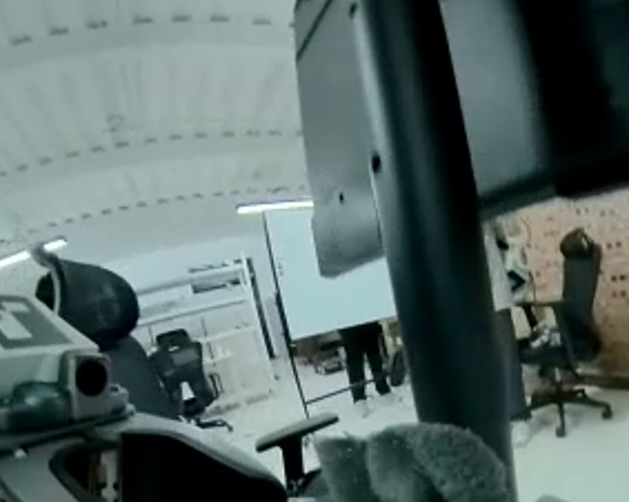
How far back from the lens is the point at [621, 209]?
171.2 cm
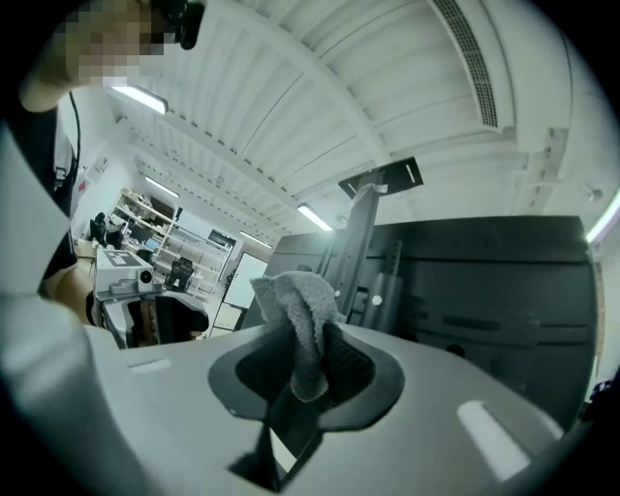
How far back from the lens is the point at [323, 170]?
175.0 cm
